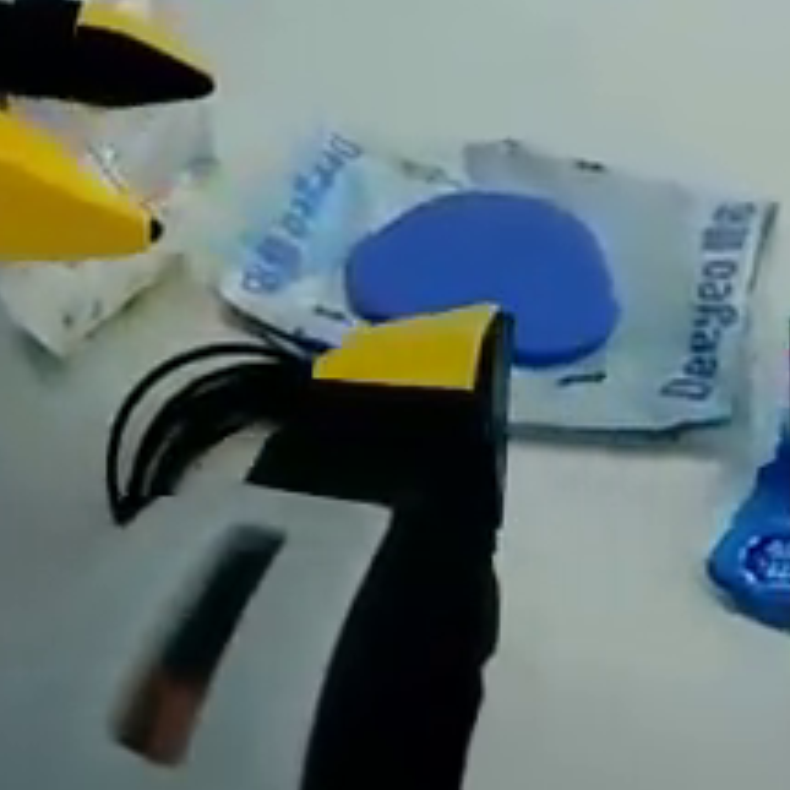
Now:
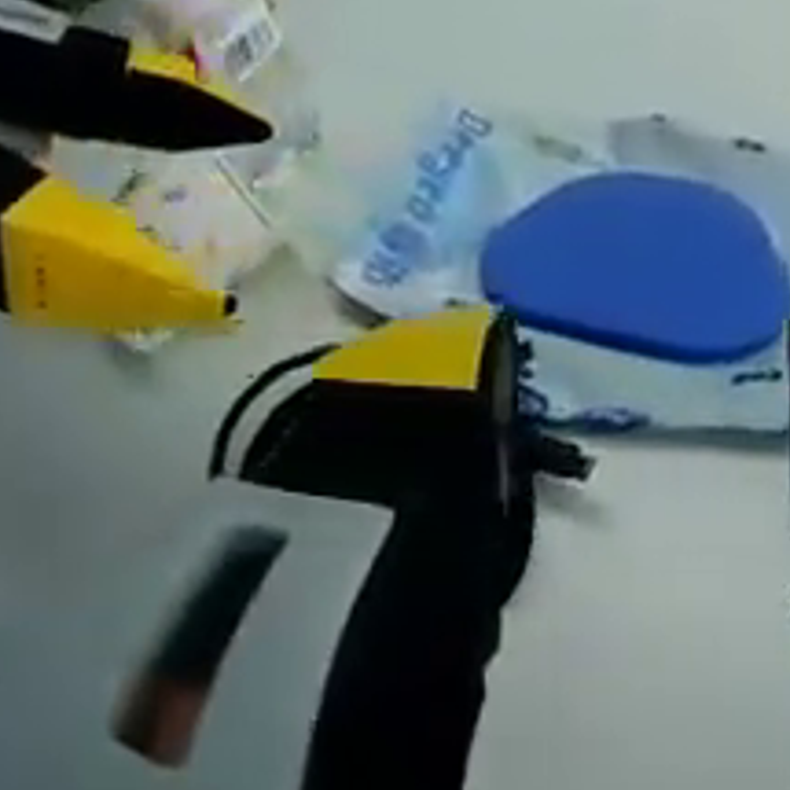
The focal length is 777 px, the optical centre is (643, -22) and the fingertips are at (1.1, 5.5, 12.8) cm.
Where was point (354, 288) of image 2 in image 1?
[235, 296]
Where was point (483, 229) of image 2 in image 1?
[348, 244]
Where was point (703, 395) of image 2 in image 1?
[532, 394]
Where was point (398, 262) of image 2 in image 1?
[274, 273]
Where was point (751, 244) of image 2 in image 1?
[585, 258]
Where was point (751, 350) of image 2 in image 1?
[580, 354]
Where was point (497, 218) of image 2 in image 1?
[362, 234]
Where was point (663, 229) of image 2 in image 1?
[507, 244]
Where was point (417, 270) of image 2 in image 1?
[288, 279]
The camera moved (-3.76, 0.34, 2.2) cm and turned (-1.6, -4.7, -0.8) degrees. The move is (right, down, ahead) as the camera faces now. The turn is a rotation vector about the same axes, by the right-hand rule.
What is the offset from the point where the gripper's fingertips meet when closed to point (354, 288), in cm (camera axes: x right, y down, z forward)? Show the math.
Same point in image 1: (235, 296)
Lens distortion: too large to triangulate
Estimated depth ≈ 25.6 cm
Right of the camera ≈ -10.7 cm
Down from the camera ≈ 11.5 cm
Offset = (right, down, depth) - fingertips = (-10.7, 11.5, 25.6) - (1.1, 5.5, 12.8) = (-11.8, 6.0, 12.8) cm
Between the fingers? no
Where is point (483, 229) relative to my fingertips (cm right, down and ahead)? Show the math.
Same point in image 1: (348, 244)
Lens distortion: too large to triangulate
Estimated depth ≈ 28.3 cm
Right of the camera ≈ -6.2 cm
Down from the camera ≈ 9.7 cm
Offset = (right, down, depth) - fingertips = (-6.2, 9.7, 28.3) - (1.1, 5.5, 12.8) = (-7.3, 4.2, 15.5) cm
Between the fingers? no
